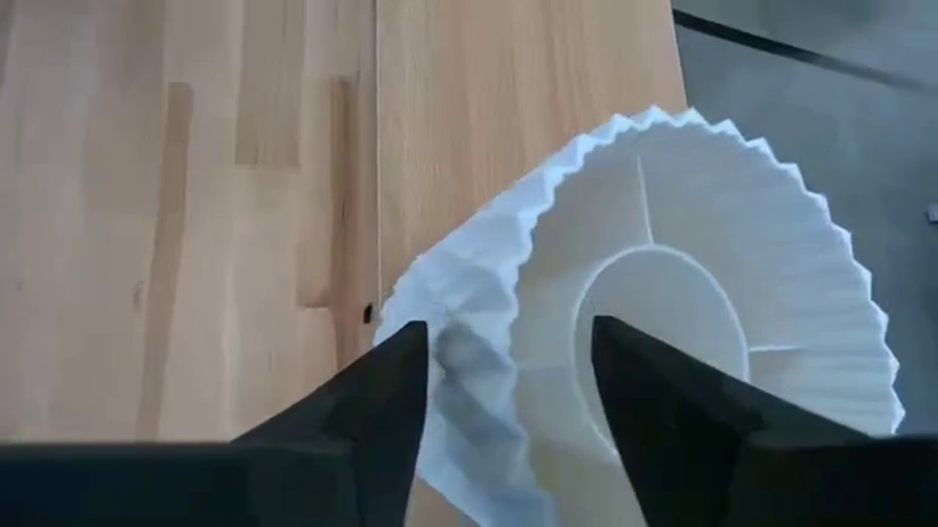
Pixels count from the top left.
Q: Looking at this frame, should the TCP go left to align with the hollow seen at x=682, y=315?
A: nope
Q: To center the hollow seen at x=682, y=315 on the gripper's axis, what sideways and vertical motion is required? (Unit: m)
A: 0.066 to the right / 0.022 down
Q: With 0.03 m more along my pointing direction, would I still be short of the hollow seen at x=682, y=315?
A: yep
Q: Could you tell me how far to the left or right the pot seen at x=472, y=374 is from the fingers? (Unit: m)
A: 0.010 to the left
